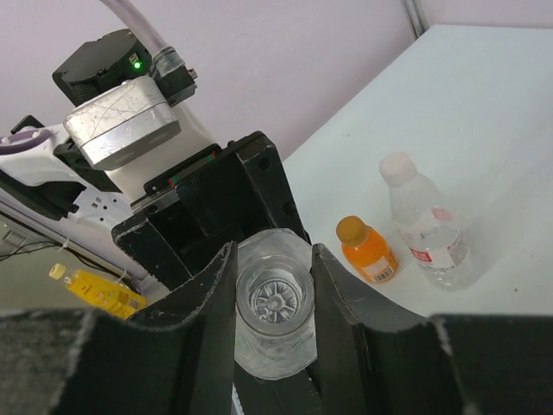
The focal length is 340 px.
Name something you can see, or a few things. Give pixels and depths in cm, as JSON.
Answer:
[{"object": "white cap", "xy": [397, 167], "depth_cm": 33.2}, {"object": "yellow bottle", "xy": [91, 295], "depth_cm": 74.0}, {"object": "orange bottle", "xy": [367, 251], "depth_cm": 46.5}, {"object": "red-white labelled bottle", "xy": [428, 228], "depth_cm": 37.0}]

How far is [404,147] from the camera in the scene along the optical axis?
0.660 metres

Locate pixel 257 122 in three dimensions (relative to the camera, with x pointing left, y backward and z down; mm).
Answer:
(56, -846, -218)

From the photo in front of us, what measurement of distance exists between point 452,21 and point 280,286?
0.923 m

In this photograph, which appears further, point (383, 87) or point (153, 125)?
point (383, 87)

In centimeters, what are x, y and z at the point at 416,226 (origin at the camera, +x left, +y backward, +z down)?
(-14.9, -37.0, 1.8)

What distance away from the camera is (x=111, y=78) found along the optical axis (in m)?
0.202

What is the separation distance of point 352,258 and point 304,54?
56.0 cm

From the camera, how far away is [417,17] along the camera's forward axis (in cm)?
85.8

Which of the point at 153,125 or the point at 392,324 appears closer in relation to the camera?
the point at 392,324

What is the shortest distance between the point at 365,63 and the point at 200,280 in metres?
0.921

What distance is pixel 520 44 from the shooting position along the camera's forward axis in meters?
0.648

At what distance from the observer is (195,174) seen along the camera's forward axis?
7.54 inches

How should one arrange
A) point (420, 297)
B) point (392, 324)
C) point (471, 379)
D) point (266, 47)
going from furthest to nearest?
point (266, 47), point (420, 297), point (392, 324), point (471, 379)

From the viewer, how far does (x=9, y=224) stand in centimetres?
71.0

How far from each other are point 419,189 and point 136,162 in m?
0.273

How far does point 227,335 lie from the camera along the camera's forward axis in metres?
0.105

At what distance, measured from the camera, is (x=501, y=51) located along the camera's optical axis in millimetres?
667
